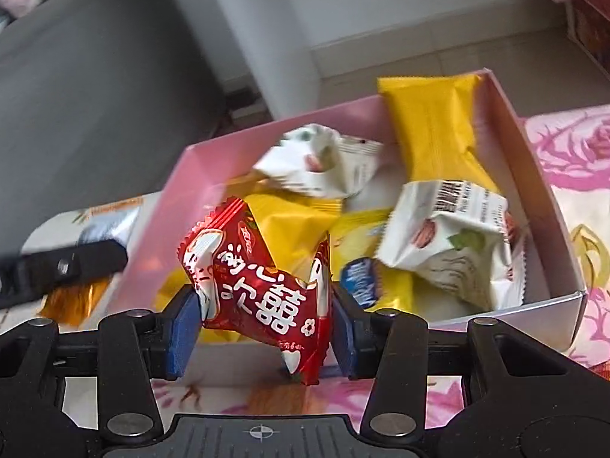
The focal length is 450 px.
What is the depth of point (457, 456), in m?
0.05
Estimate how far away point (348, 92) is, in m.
1.09
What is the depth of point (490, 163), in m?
0.27
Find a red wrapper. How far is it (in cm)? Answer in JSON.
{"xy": [250, 297], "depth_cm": 12.3}
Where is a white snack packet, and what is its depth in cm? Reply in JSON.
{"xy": [316, 161], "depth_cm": 29.1}
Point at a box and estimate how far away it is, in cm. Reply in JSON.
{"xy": [550, 314], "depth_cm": 14.5}
